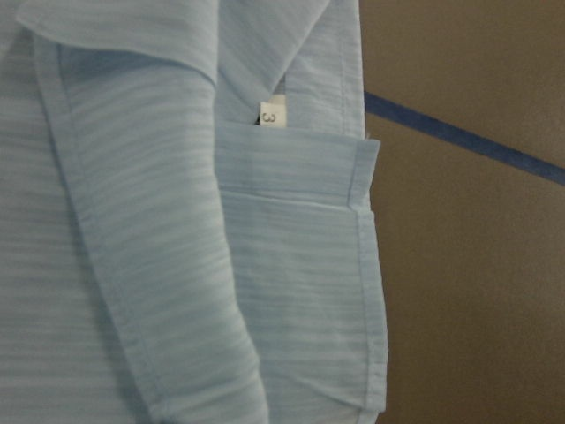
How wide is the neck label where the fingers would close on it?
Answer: ~0.012 meters
